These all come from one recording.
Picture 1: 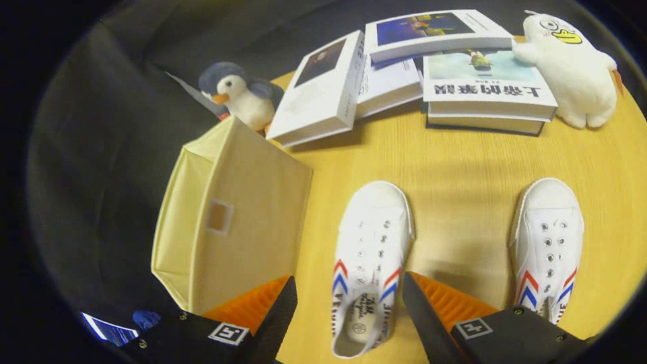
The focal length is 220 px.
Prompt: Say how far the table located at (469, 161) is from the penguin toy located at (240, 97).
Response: Approx. 0.436 m

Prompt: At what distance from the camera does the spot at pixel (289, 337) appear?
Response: Approx. 0.262 m

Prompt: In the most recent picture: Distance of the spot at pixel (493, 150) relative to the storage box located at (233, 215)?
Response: Approx. 0.328 m

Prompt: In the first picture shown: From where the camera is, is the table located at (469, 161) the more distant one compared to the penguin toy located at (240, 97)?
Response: No

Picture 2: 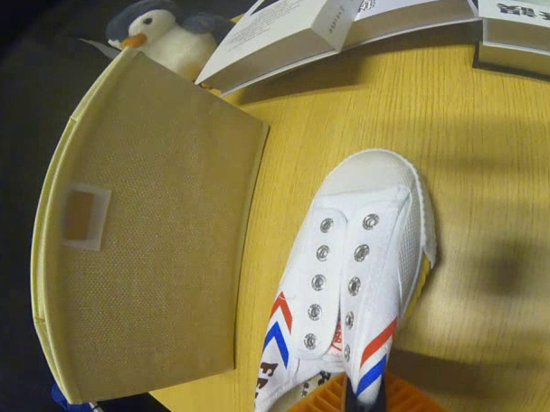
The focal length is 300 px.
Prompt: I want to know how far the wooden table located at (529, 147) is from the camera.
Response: Approx. 0.143 m

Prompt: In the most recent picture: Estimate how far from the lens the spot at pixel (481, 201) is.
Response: Approx. 0.156 m

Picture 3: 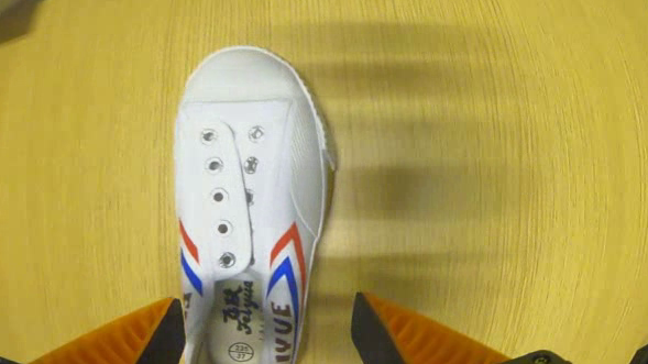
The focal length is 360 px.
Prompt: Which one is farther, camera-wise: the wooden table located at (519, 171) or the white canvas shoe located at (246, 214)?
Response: The wooden table

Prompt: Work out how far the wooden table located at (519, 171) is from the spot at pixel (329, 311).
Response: Approx. 0.168 m

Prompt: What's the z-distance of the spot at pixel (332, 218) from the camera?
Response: Approx. 0.229 m

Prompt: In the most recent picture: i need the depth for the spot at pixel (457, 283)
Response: Approx. 0.224 m

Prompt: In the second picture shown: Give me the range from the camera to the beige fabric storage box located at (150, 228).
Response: Approx. 0.188 m

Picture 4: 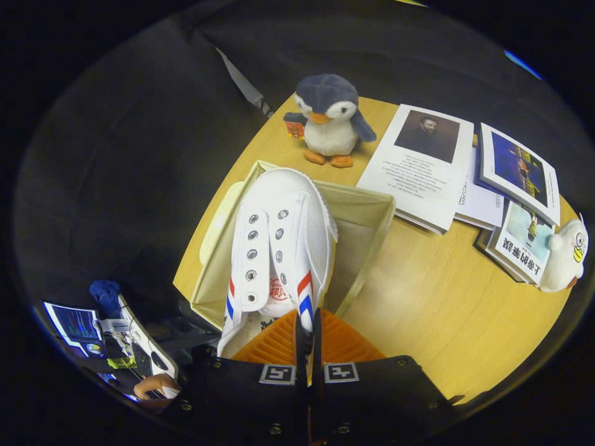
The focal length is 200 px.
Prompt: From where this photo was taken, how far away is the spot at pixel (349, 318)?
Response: Approx. 0.330 m

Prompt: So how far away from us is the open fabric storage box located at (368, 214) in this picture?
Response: Approx. 0.276 m

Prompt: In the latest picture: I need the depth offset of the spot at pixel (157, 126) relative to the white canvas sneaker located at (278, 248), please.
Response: Approx. 0.435 m

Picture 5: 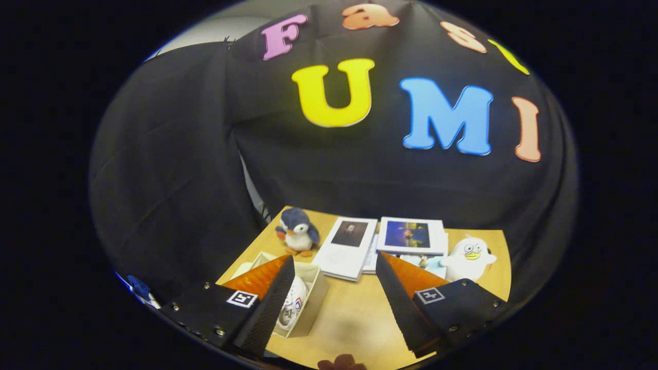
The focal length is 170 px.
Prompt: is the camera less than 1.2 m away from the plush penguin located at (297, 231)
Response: Yes

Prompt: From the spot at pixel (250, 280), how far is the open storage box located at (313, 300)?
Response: Approx. 0.360 m

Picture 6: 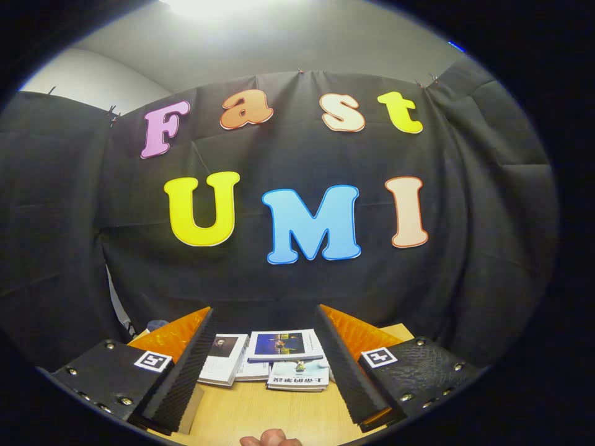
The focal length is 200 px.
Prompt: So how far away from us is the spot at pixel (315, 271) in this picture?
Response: Approx. 0.769 m

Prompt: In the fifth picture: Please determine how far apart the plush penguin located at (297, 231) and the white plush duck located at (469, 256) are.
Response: Approx. 0.563 m

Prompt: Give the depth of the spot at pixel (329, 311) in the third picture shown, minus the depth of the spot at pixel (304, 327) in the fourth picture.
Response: 0.114 m

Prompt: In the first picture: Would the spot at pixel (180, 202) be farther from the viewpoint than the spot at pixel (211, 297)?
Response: Yes

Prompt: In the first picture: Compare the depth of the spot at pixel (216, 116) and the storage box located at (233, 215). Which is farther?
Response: The spot at pixel (216, 116)

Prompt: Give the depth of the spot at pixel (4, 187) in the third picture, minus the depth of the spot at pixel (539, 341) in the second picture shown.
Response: 0.136 m

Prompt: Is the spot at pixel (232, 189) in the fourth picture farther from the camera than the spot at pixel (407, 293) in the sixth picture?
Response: No

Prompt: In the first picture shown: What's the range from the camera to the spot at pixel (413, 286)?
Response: Approx. 0.117 m

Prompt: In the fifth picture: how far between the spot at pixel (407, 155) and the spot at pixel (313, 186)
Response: Approx. 0.501 m

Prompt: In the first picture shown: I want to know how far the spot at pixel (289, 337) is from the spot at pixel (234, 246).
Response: Approx. 0.204 m

